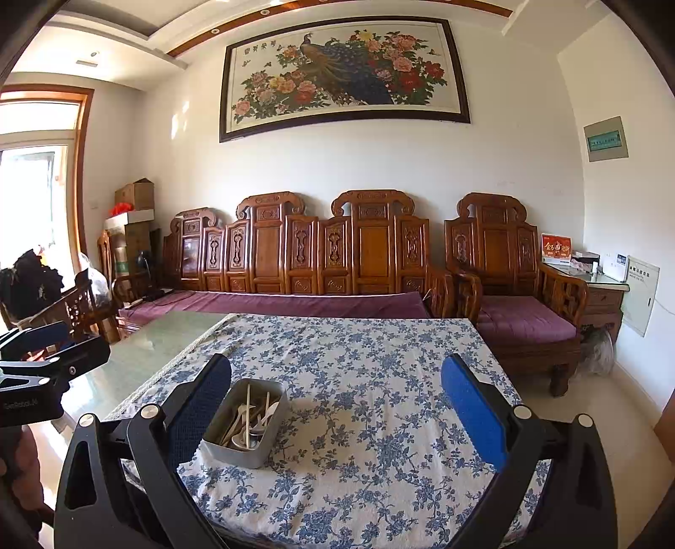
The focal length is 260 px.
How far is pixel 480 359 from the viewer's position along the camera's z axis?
2.124 feet

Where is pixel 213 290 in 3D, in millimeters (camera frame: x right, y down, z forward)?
(-928, 39, 1815)

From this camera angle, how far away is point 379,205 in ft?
5.11

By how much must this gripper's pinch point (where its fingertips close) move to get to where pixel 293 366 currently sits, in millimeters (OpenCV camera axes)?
(-118, 189, 560)

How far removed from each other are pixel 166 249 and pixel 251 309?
1170 millimetres

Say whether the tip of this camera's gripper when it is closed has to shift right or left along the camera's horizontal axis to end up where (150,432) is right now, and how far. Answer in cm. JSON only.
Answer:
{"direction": "left", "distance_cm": 5.7}

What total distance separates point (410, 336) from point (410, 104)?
1471mm

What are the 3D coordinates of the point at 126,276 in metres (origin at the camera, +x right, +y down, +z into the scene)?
(-1.593, -0.066, 1.501)

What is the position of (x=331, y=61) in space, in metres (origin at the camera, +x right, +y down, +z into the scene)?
(-0.030, -1.581, 1.338)

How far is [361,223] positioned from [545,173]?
56.63 inches

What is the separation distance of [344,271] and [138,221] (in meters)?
1.76

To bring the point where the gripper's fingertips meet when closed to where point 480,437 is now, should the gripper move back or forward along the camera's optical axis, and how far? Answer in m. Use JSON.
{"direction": "back", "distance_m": 0.060}

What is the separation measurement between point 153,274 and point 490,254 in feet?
8.14

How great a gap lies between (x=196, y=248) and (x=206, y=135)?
36.82 inches

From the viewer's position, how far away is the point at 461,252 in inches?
58.41

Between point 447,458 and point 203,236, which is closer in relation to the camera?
point 447,458

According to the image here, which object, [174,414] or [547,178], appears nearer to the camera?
[174,414]

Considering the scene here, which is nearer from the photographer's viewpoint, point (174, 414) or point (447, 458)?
point (174, 414)

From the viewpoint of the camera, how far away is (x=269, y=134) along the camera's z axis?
5.217 feet

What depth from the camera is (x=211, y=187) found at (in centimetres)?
176.7

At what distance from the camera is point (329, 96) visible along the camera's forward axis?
1.43m

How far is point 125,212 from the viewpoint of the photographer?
1557 millimetres

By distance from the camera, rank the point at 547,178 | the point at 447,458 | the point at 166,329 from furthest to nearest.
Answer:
the point at 547,178 > the point at 166,329 > the point at 447,458

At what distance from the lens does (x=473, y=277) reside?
1.00 metres

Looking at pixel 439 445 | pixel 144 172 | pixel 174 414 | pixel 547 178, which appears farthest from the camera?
pixel 144 172

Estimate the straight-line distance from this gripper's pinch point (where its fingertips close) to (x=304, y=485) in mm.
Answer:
360

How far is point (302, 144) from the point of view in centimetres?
157.6
